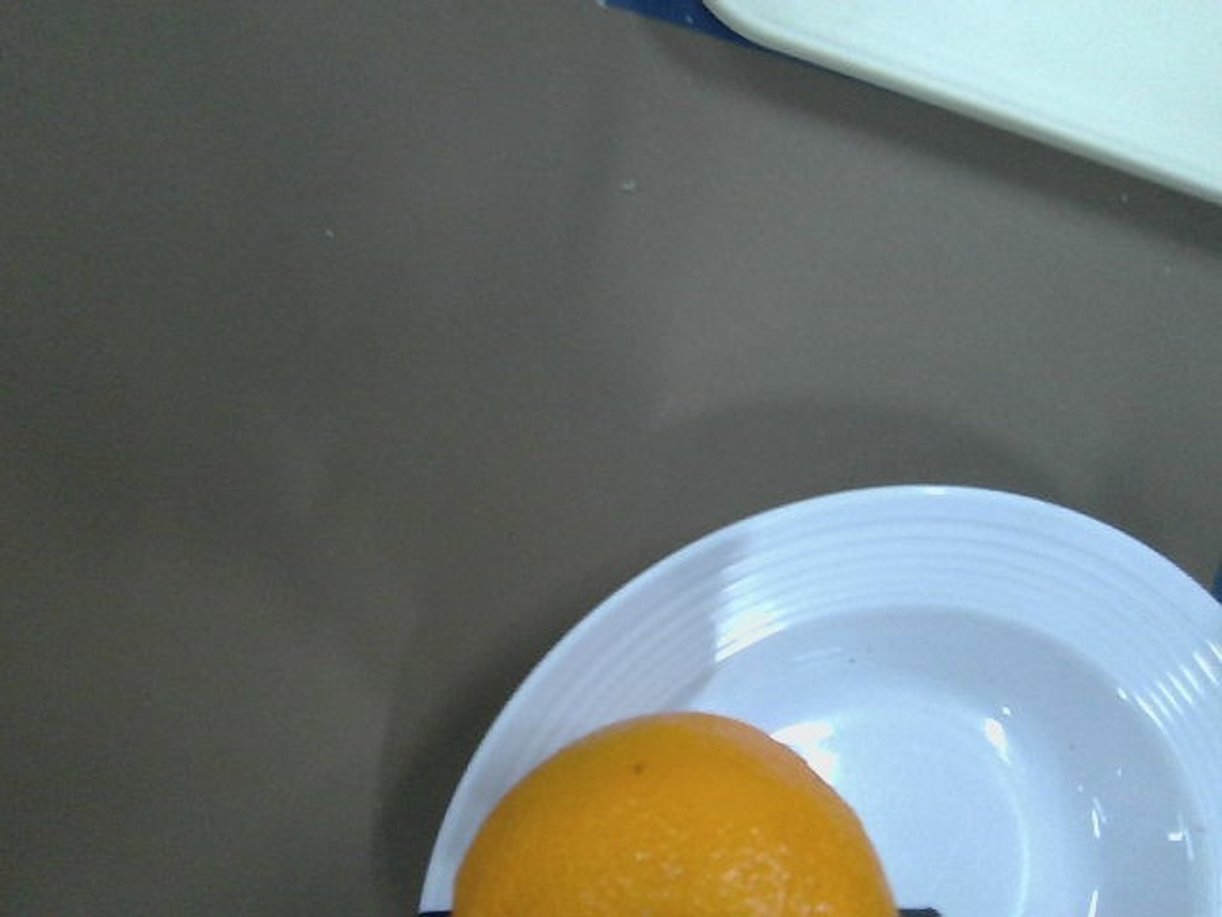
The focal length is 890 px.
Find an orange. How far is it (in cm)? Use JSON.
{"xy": [678, 824], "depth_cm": 13.6}
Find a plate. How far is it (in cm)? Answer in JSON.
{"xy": [955, 669], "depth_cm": 21.0}
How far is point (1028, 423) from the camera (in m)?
0.220
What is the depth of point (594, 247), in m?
0.206
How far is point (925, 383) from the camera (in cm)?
21.6
